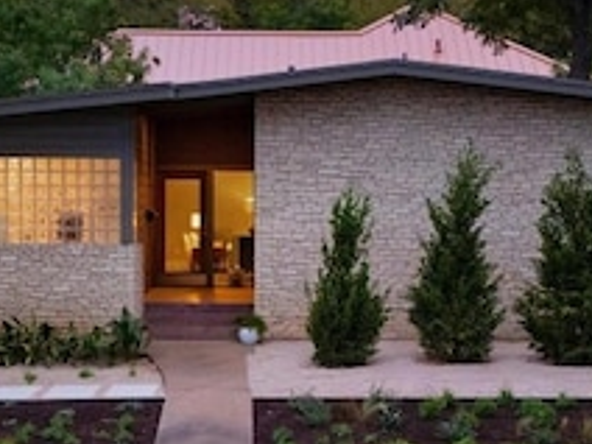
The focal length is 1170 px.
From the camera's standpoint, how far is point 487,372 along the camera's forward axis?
1202cm

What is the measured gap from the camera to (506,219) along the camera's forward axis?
14.2 meters

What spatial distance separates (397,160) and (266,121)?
1.63 metres

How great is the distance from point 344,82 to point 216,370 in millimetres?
3975

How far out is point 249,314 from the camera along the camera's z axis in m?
14.6

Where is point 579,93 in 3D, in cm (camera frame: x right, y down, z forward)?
(321, -147, 1371)

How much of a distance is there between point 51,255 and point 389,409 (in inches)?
215

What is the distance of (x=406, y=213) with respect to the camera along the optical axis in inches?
557

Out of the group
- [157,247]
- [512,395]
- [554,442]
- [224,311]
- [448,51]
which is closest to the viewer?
[554,442]

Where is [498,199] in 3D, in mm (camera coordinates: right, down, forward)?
(2379, -266, 14154)

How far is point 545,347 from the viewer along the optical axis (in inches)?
496

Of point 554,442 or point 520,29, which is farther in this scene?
point 520,29

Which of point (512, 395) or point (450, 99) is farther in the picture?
point (450, 99)

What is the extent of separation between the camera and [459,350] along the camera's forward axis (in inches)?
499

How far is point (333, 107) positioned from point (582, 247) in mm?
3381

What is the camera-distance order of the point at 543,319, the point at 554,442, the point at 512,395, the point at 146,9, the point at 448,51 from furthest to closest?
the point at 146,9
the point at 448,51
the point at 543,319
the point at 512,395
the point at 554,442

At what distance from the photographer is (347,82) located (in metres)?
14.0

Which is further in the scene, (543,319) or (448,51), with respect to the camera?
(448,51)

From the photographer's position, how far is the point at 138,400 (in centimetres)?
1043

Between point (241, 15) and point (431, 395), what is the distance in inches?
1425

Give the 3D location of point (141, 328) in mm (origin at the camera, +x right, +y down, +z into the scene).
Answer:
(-1777, 1213, 13236)

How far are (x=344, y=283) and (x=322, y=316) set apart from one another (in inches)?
17.7

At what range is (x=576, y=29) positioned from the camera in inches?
793
